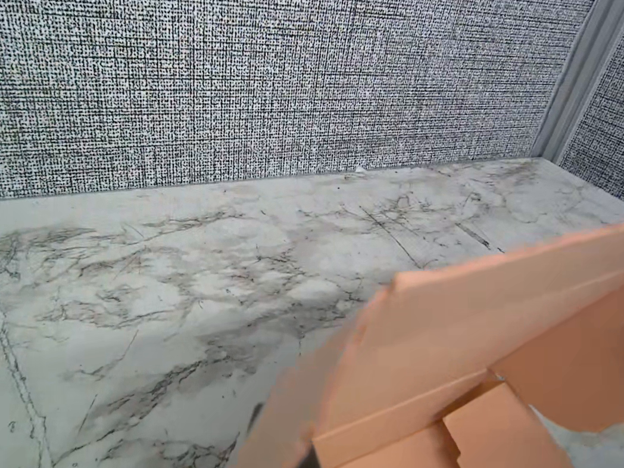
Operator: am i right that the spot at pixel [543, 448] is further from camera than the spot at pixel [463, 83]
Yes or no?
Robot: no
Operator: Who's farther from the camera here, the spot at pixel [602, 394] or the spot at pixel [84, 0]?
Robot: the spot at pixel [84, 0]
Operator: What's the camera's distance to the spot at pixel [95, 298]?
Robot: 292 mm
Operator: Find the depth of the spot at pixel [392, 65].
Robot: 529 mm
Operator: In this image, is the spot at pixel [213, 235] over 540 mm away from the camera? Yes or no?
Robot: no
Operator: How long would a straight line from the spot at pixel [602, 394] to the spot at pixel [84, 0] be?
Robot: 457 mm
